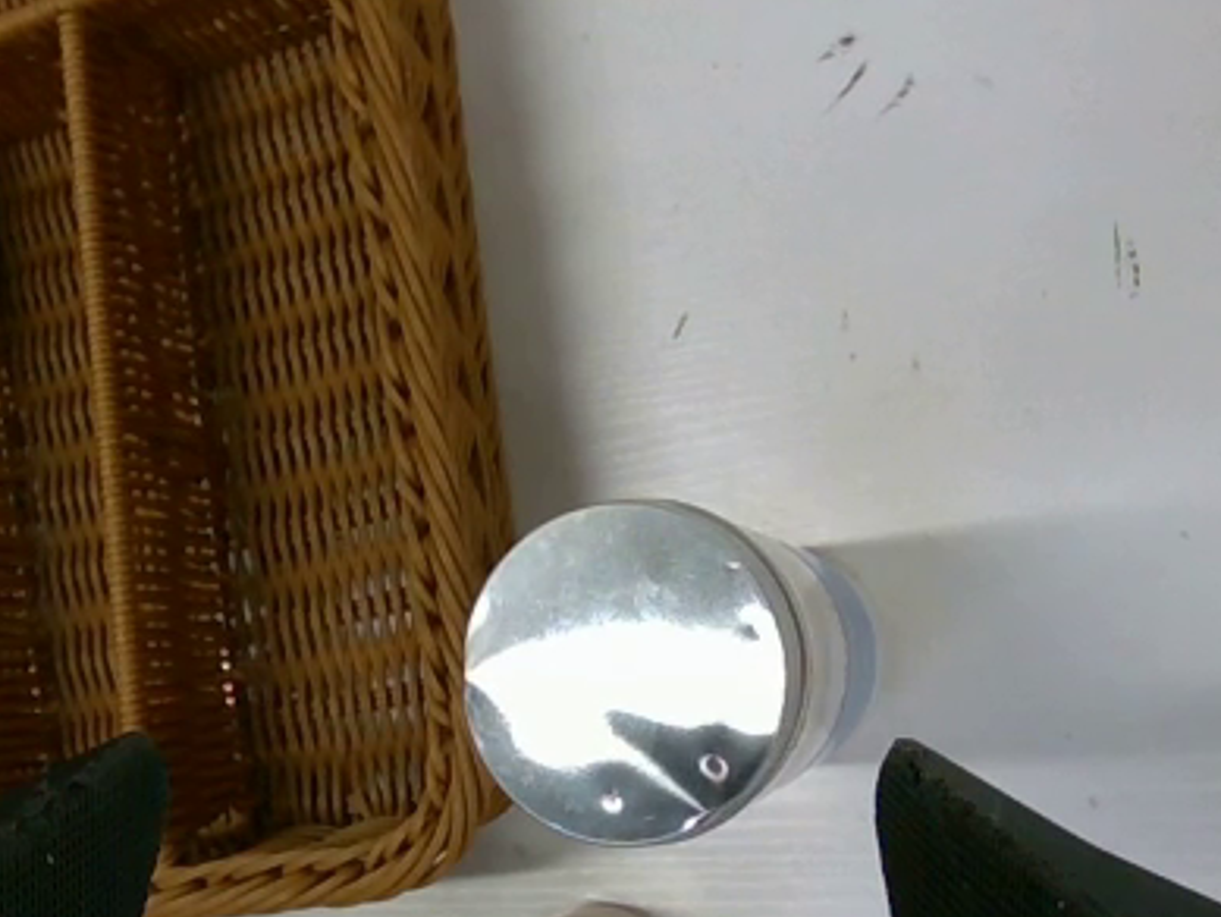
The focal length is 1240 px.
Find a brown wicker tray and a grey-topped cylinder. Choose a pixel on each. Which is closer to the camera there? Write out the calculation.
Brown wicker tray: at (155, 472), depth ≈ 36.5 cm
Grey-topped cylinder: at (666, 657), depth ≈ 19.8 cm
Compare the depths: 19.8 < 36.5
Closer to the camera: grey-topped cylinder
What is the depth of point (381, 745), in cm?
37.6
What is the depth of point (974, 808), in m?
0.12
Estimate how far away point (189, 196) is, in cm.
40.2
